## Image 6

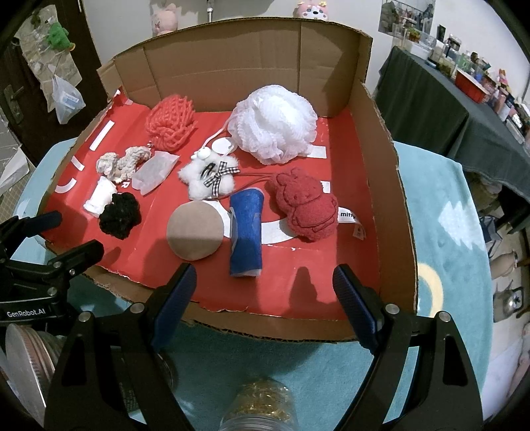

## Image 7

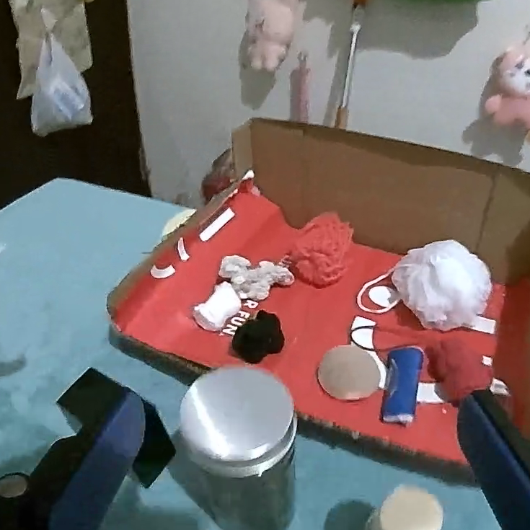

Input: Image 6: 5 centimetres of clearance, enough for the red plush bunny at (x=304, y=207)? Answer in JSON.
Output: {"value": true}
